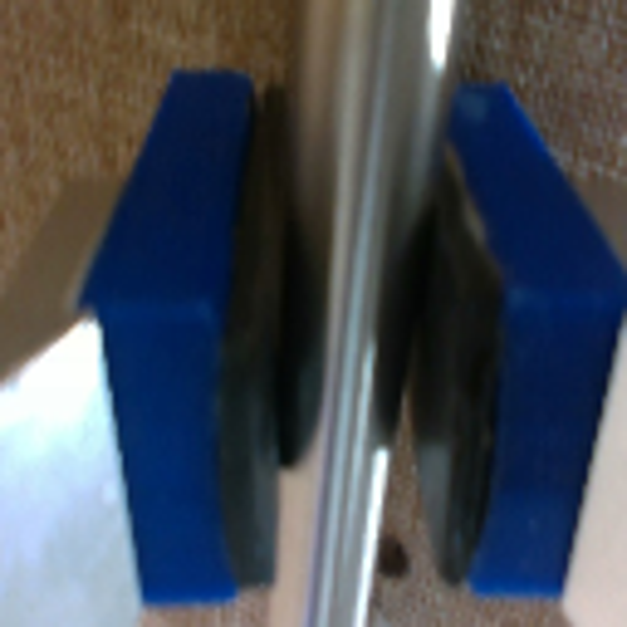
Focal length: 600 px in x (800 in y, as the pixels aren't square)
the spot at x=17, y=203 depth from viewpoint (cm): 23.9
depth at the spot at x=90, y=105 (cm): 22.9
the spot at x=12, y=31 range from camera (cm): 21.9
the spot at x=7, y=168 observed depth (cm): 23.5
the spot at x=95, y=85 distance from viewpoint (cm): 22.7
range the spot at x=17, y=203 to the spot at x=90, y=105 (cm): 4.3
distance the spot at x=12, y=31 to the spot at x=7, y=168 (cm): 3.9
